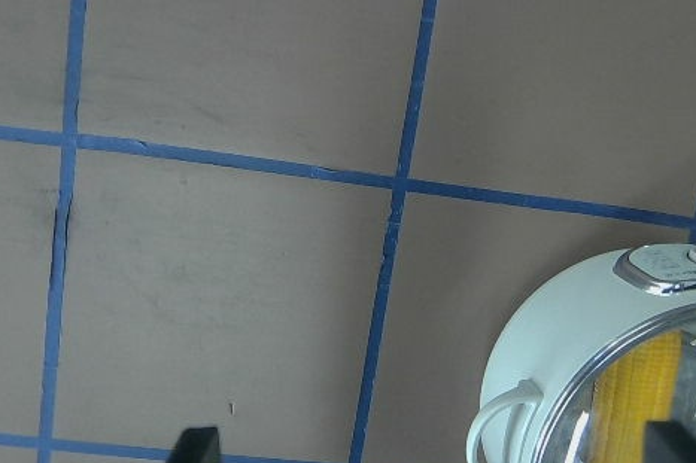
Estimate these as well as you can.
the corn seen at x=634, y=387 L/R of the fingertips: Right.
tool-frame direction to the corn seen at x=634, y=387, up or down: Down.
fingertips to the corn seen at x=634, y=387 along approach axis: 0.295 m.
